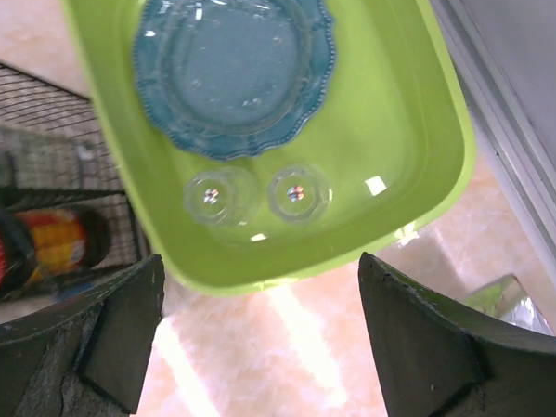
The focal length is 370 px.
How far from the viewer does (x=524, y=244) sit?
0.35 meters

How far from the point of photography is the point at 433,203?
11.28 inches

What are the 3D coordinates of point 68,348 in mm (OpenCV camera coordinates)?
(-44, 29, 74)

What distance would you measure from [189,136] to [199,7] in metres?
0.13

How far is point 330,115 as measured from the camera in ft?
1.19

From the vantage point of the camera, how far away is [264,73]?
1.179 ft

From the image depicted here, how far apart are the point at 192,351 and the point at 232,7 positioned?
0.36 metres

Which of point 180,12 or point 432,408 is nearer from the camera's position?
point 432,408

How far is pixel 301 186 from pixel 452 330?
230 millimetres

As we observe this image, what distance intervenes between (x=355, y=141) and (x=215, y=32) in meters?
0.18

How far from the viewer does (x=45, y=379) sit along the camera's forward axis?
2.61 inches

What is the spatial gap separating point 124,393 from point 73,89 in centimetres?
39.8

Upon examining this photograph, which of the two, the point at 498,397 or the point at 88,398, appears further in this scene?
the point at 88,398

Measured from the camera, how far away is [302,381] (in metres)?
0.38

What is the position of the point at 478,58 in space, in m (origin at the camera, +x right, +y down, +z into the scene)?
(0.204, -0.152, 0.372)

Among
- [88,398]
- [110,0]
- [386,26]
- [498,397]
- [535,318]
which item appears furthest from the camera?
[110,0]

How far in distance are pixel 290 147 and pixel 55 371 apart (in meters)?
0.32

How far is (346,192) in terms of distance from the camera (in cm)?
36.3

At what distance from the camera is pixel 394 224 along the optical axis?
29.8 cm

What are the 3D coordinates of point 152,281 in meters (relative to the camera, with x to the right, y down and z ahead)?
(-0.045, 0.026, 0.129)

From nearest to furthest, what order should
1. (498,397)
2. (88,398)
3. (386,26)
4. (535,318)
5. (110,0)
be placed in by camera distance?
1. (498,397)
2. (88,398)
3. (535,318)
4. (386,26)
5. (110,0)

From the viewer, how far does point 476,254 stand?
1.162 ft

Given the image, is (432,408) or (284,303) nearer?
(432,408)
